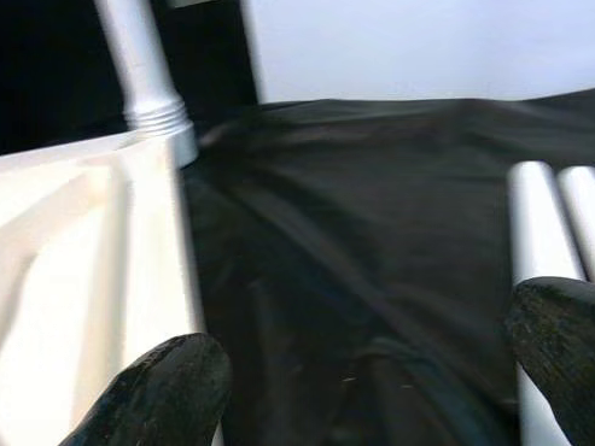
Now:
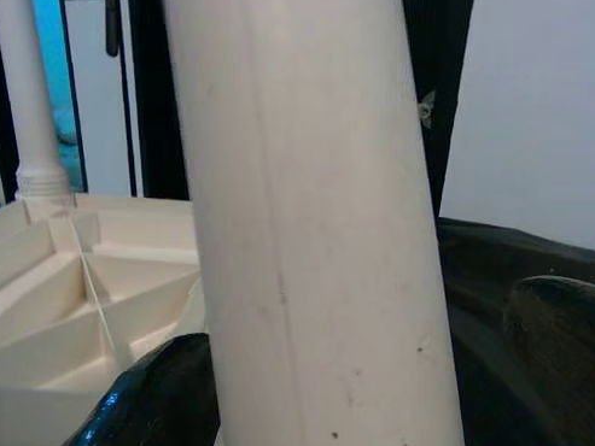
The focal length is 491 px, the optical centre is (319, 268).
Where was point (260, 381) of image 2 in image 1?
out of view
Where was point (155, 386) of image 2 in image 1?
on the gripper
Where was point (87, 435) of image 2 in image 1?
on the gripper
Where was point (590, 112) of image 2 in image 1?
out of view
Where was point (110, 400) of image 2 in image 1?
on the gripper
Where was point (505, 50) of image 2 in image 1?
out of view
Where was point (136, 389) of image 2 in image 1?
on the gripper
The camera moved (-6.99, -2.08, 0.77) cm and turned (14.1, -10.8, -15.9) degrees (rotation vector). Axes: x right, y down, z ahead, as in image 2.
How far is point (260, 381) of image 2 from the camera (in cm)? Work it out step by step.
Same point in image 1: out of view, so can't triangulate
Depth by eye ≈ 7.1 cm
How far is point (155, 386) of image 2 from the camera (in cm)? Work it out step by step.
Same point in image 1: it moves with the camera, so can't triangulate
Depth by eye ≈ 7.3 cm
